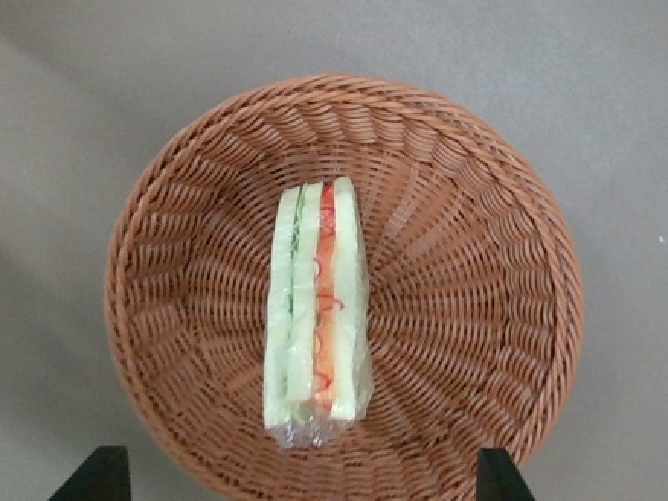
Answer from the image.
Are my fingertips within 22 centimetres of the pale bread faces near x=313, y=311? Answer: yep
